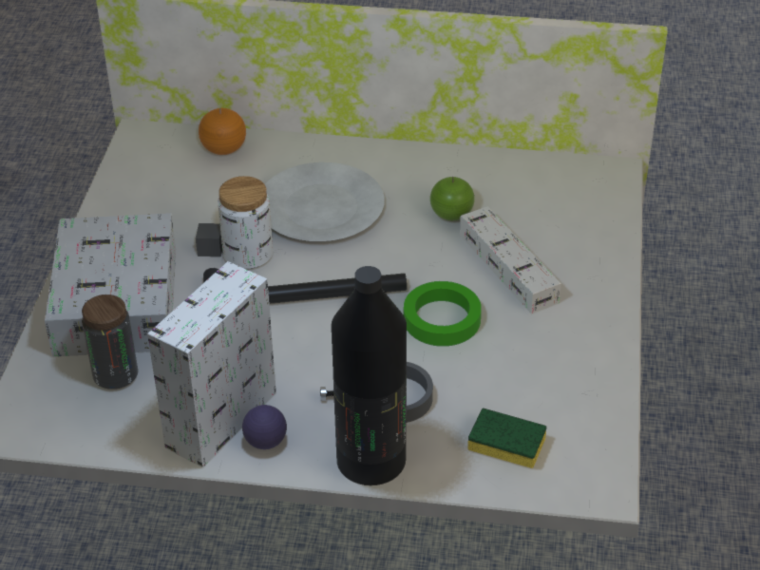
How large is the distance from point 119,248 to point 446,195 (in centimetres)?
48.3

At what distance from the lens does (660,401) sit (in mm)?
2937

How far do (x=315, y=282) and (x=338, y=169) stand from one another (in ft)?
0.919

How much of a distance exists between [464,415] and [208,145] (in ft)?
2.201

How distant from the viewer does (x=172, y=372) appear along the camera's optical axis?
176.1cm

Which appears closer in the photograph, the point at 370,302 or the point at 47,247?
the point at 370,302

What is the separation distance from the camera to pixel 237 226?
2076 millimetres

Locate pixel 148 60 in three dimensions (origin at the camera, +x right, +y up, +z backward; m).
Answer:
(-0.367, 0.357, -2.333)

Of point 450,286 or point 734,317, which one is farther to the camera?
point 734,317

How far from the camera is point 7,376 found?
1976 mm

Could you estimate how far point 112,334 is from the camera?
1886 mm

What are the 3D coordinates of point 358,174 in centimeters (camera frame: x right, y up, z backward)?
(-3.3, 17.2, -228.0)

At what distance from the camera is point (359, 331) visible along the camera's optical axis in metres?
1.669

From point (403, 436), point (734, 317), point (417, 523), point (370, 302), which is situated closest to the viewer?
point (370, 302)

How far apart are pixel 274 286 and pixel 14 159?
1.685m

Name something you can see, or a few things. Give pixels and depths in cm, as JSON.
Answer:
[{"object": "box", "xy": [510, 259], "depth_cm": 208.8}, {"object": "plate", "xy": [323, 201], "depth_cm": 224.5}]

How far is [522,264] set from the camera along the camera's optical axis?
6.824 ft

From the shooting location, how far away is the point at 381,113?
2.339 metres
